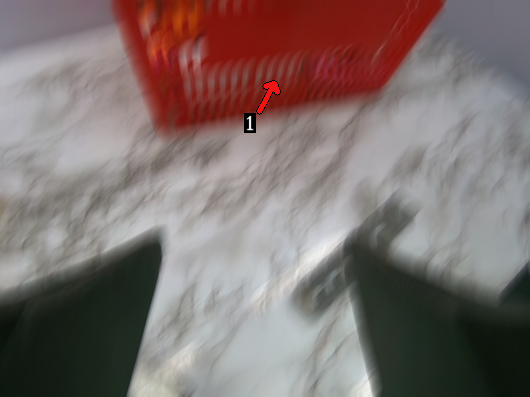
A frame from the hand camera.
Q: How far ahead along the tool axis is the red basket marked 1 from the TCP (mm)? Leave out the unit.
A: 323
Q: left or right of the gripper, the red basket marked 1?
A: right
